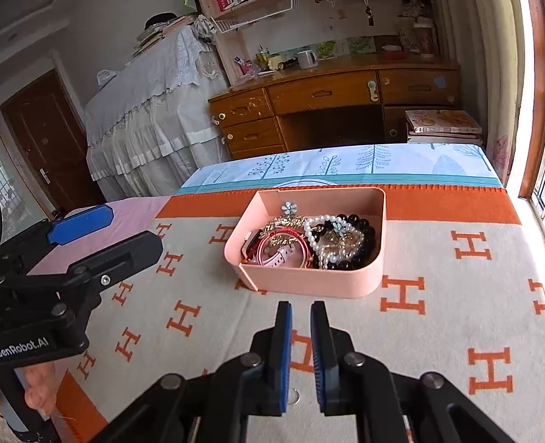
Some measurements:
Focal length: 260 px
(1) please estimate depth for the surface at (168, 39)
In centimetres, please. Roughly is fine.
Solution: Looks like 117 cm.
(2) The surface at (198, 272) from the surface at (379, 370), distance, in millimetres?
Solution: Somewhere around 325 mm.
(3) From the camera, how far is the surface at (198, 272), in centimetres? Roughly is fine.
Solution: Depth: 36 cm.
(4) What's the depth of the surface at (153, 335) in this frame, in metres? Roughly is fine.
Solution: 0.30 m, roughly.
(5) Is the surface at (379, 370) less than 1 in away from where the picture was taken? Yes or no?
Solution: No.
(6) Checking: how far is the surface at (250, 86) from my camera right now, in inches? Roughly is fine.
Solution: Estimated at 44 in.
